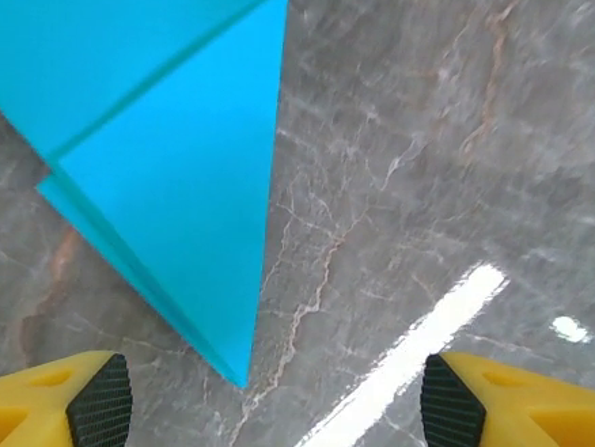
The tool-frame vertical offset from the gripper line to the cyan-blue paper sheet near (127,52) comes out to 3.8 cm up.
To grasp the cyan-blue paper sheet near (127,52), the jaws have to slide left.
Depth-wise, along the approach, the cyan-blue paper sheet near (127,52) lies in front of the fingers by 8.6 cm.
